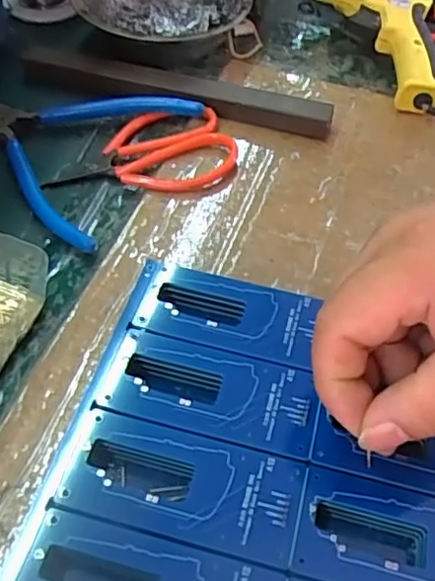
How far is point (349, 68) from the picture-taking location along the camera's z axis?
0.451 m

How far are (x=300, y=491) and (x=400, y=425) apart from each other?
0.173ft

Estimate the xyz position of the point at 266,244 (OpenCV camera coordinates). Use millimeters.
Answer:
(27, -26, 341)

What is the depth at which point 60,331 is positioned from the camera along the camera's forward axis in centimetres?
30.6

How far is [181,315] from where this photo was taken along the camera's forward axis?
0.288 meters

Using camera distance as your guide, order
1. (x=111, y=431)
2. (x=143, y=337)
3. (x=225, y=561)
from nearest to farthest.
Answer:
(x=225, y=561), (x=111, y=431), (x=143, y=337)

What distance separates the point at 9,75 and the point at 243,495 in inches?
14.05

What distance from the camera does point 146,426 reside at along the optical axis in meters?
0.255

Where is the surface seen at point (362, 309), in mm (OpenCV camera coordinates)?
(50, 7, 209)

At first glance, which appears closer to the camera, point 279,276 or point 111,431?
point 111,431

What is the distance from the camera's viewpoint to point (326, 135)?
15.59 inches

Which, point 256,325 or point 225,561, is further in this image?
point 256,325

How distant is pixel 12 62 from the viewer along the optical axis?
1.529 feet

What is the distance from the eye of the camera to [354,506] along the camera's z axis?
0.781 ft

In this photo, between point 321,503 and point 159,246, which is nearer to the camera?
point 321,503

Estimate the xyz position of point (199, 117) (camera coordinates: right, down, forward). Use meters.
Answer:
(-0.012, -0.114, 0.400)

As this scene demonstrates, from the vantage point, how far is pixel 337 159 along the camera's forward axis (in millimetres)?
385

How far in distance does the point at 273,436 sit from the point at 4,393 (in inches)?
4.95

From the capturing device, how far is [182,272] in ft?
0.994

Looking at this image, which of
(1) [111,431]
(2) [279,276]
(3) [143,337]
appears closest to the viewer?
(1) [111,431]

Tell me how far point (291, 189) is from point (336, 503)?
0.192m

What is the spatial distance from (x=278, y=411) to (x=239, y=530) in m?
0.050

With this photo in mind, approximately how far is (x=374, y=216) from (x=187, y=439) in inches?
7.07
